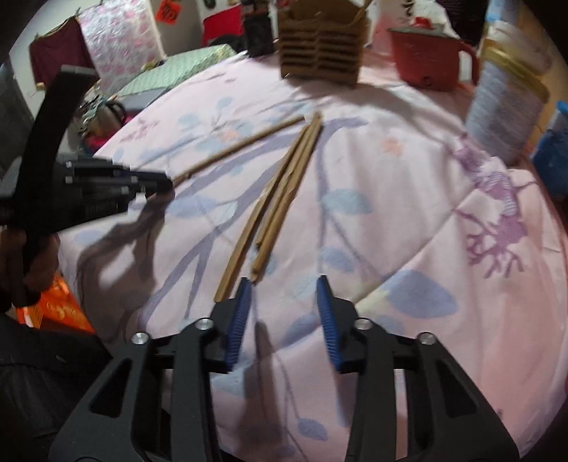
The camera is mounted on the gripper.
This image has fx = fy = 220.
Say which is more distant from the camera: the slatted wooden utensil holder at (321, 53) or pixel (376, 216). Reply in plain English. The slatted wooden utensil holder at (321, 53) lies farther out.
Guess how far pixel (250, 336) is from the lens. Answer in cm. Reply in plain English. Maybe 12.8 cm.
What distance is pixel (293, 310) from the camera at? Answer in cm. Reply in plain English. The depth is 13.8 cm.
